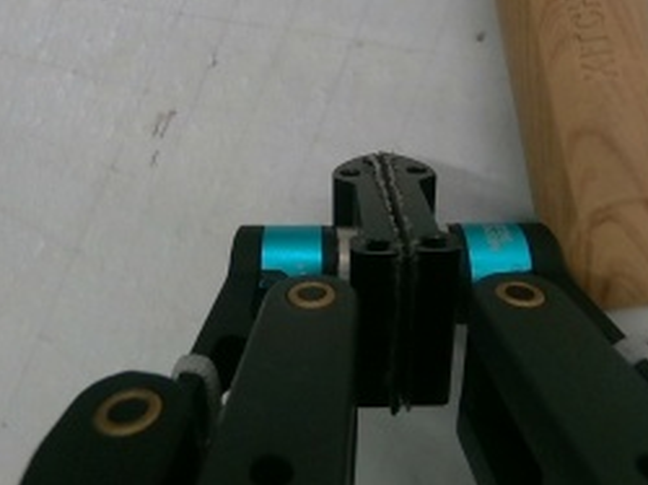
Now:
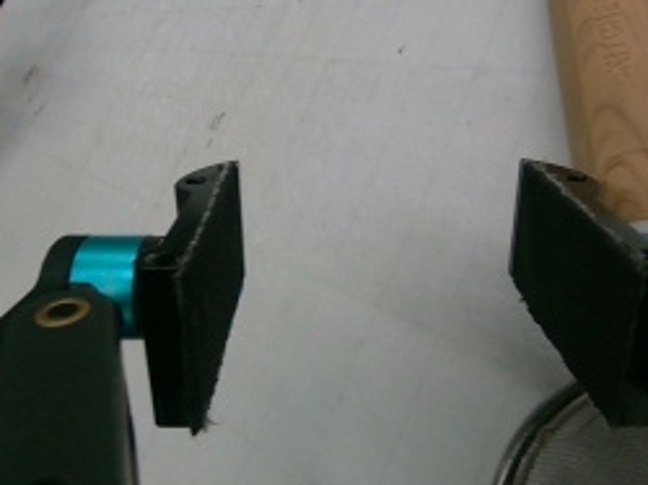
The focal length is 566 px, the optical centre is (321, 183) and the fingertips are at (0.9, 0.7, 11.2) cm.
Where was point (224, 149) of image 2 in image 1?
[181, 171]
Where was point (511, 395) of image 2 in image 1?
out of view
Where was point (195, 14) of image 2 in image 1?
out of view
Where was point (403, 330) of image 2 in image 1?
out of view
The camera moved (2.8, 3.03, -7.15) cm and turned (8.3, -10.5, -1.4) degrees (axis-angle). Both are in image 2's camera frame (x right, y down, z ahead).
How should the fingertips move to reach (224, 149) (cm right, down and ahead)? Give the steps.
In image 1: (181, 171)
Lens distortion: small
With the camera's turn undone = (181, 171) rotated by (-8.3, 10.5, 1.4) degrees = (286, 251)
Shift in y = 251 - 149 = 102 px
Pixels from centre = 251 - 183 = 68 px
Depth = (focal length * move down - pixels from centre * move ahead) / shift = (566 * 3.03 - 68 * (-7.15)) / 102 = (1714.98 - (-486.2)) / 102 = 2201.18 / 102 = 21.6 cm
Right of the camera = (x - centre x) * depth / focal length = (224 - 321) * 21.6 / 566 = -3.7 cm
Down from the camera = (y - centre y) * depth / focal length = (149 - 183) * 21.6 / 566 = -1.3 cm
Offset = (right, down, depth) - fingertips = (-3.7, -1.3, 21.6) - (0.9, 0.7, 11.2) = (-4.6, -2.0, 10.4) cm
Between the fingers? no
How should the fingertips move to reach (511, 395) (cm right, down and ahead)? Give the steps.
In image 1: out of view, so can't triangulate
Depth by eye ~ 11.8 cm
Right of the camera = (x - centre x) * depth / focal length = (511 - 321) * 11.8 / 566 = 4.0 cm
Down from the camera = (y - centre y) * depth / focal length = (395 - 183) * 11.8 / 566 = 4.4 cm
Offset = (right, down, depth) - fingertips = (4.0, 4.4, 11.8) - (0.9, 0.7, 11.2) = (3.1, 3.7, 0.6) cm
Between the fingers? no
